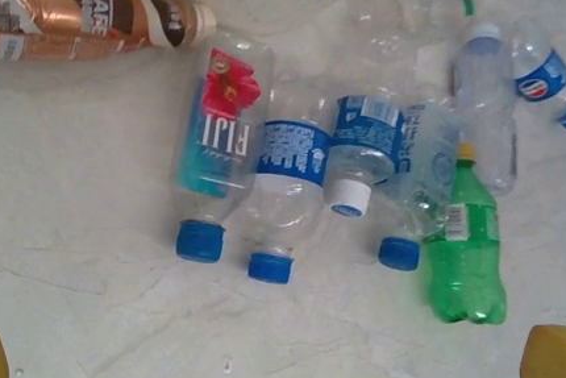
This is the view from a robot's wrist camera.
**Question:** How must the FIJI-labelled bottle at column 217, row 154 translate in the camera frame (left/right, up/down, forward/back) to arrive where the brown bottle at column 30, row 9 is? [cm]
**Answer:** left by 10.5 cm / up by 8.3 cm / back by 4.3 cm

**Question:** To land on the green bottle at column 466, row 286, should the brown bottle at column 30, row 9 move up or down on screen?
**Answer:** down

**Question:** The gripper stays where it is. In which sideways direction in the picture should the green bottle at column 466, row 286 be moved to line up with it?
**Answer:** left

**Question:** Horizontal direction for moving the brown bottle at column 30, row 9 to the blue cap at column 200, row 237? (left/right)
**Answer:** right

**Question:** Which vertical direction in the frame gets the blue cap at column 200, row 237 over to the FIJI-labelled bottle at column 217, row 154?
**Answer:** up

